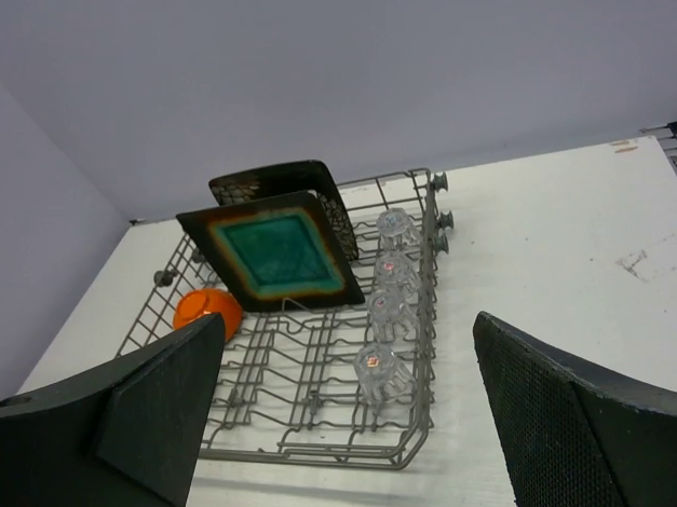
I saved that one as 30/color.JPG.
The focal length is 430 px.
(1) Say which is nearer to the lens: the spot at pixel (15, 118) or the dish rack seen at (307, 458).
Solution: The dish rack seen at (307, 458) is in front.
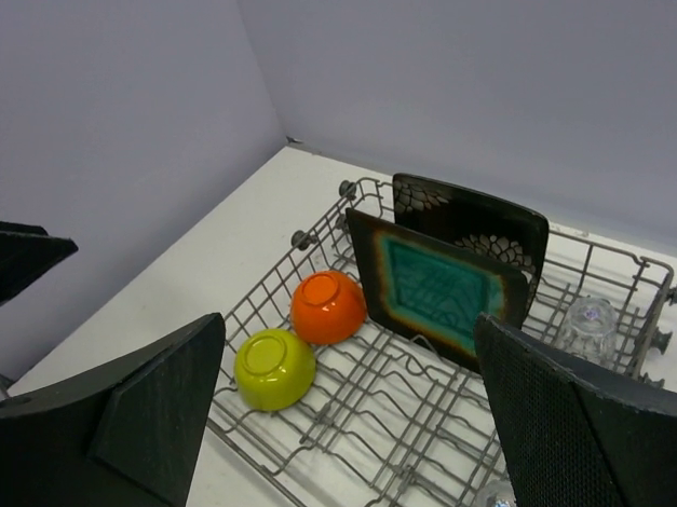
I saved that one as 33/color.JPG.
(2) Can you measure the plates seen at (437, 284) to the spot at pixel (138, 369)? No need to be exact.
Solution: roughly 40 centimeters
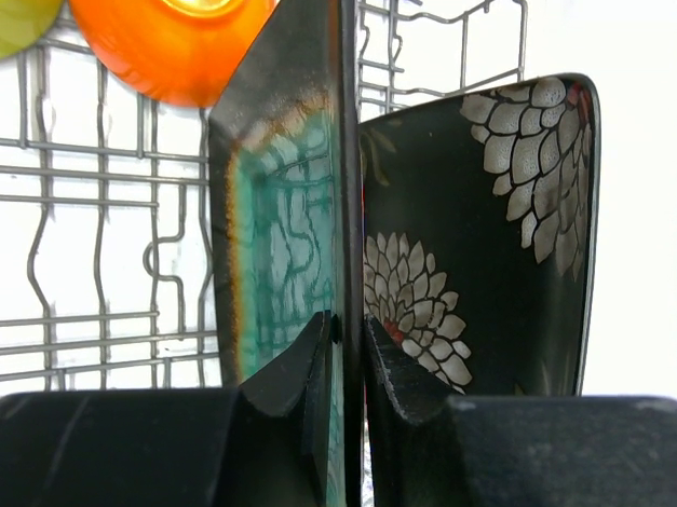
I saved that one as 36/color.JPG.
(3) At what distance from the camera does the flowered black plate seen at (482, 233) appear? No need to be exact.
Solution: 21 centimeters from the camera.
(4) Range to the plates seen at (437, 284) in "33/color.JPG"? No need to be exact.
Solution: It's roughly 46 centimeters from the lens.
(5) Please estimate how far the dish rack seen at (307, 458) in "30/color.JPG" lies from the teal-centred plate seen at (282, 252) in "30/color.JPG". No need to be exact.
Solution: Just about 26 centimeters.
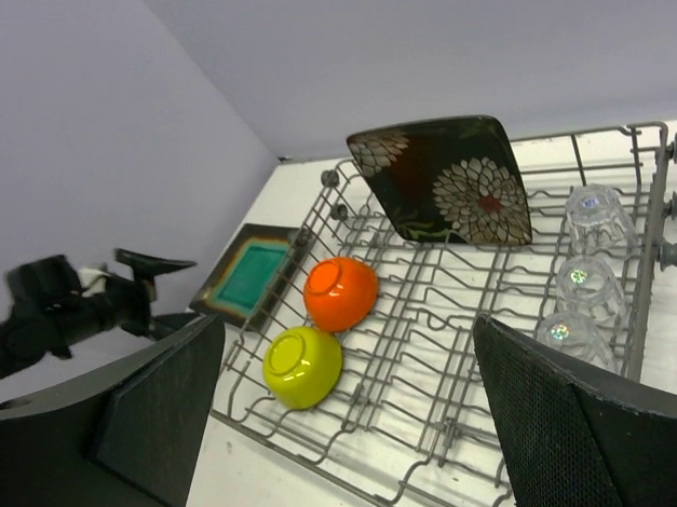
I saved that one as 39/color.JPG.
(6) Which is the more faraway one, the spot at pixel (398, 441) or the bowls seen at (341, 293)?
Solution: The bowls seen at (341, 293).
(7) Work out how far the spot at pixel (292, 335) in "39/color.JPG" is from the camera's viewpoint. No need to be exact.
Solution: Approximately 56 centimeters.
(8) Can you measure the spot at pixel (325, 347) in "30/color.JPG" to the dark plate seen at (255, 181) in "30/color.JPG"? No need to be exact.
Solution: I get 26 centimeters.
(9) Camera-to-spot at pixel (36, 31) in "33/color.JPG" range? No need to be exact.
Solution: About 62 centimeters from the camera.
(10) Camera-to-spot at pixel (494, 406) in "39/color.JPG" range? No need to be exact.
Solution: Roughly 13 centimeters.
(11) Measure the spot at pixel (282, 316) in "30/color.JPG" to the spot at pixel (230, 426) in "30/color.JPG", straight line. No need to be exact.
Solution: It comes to 17 centimeters.
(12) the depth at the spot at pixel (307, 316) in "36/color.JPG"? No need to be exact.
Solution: Depth: 17 centimeters.
